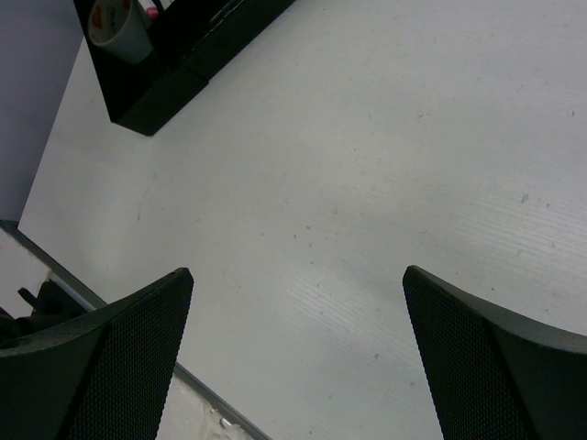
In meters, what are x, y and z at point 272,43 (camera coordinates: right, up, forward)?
(-0.029, 0.190, 0.373)

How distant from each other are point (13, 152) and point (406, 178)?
2.005 feet

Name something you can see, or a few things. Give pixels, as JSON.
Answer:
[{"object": "tape ring", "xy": [119, 27]}]

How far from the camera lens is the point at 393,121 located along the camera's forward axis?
303 mm

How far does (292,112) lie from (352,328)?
209 mm

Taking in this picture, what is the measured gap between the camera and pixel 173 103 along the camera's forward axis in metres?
0.409

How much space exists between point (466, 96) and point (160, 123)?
0.333 meters

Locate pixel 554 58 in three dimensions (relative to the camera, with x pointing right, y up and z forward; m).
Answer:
(0.181, 0.119, 0.254)

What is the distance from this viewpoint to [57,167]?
536 mm

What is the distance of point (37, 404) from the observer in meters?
0.062

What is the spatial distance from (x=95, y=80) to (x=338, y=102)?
39.2 cm

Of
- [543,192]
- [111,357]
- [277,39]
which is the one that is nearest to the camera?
[111,357]

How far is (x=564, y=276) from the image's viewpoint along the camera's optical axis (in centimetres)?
23.5

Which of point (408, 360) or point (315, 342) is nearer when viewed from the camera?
point (408, 360)

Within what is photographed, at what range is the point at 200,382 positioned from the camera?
36.2 cm

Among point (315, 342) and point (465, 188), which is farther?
point (315, 342)

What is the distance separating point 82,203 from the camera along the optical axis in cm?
49.5

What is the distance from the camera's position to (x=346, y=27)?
33.6cm
